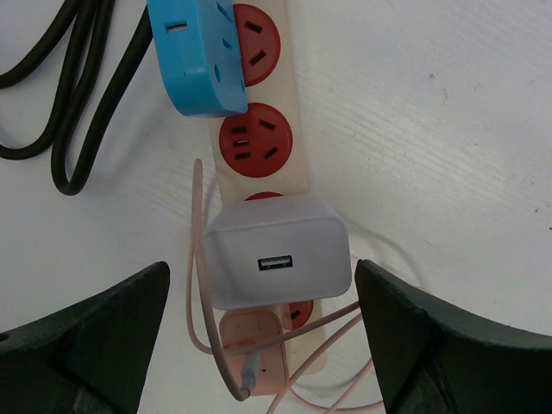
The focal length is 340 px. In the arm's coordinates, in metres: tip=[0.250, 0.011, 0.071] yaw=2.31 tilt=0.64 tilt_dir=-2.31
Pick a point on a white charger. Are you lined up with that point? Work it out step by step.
White charger: pixel (277, 250)
Going straight down, the gripper lands at: (263, 265)
Error right in the picture ≈ 0.008 m
Error up in the picture ≈ 0.016 m
Picture right, in the arm's axes = (cos(yaw), sin(yaw)) = (cos(2.31), sin(2.31)) = (-0.674, 0.739)
Picture up, in the arm's axes = (-sin(yaw), cos(yaw)) = (-0.739, -0.674)
Move = error right · picture right + error up · picture up = 0.008 · (-0.674, 0.739) + 0.016 · (-0.739, -0.674) = (-0.017, -0.005) m
Goal = tip + move = (0.250, 0.011) + (-0.017, -0.005) = (0.233, 0.006) m
Length of the move = √((-0.017)² + (-0.005)²) = 0.018 m
Lined up (within 0.02 m)? 0.018 < 0.02, so yes
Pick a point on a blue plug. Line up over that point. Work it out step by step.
Blue plug: pixel (194, 30)
Going straight down, the gripper lands at: (263, 265)
Error right in the picture ≈ -0.018 m
Error up in the picture ≈ 0.087 m
Picture right, in the arm's axes = (cos(yaw), sin(yaw)) = (cos(2.31), sin(2.31)) = (-0.674, 0.739)
Picture up, in the arm's axes = (-sin(yaw), cos(yaw)) = (-0.739, -0.674)
Move = error right · picture right + error up · picture up = -0.018 · (-0.674, 0.739) + 0.087 · (-0.739, -0.674) = (-0.052, -0.072) m
Goal = tip + move = (0.250, 0.011) + (-0.052, -0.072) = (0.198, -0.061) m
Length of the move = √((-0.052)² + (-0.072)²) = 0.089 m
Lined up to begin with (within 0.02 m)? 0.089 ≥ 0.02, so no
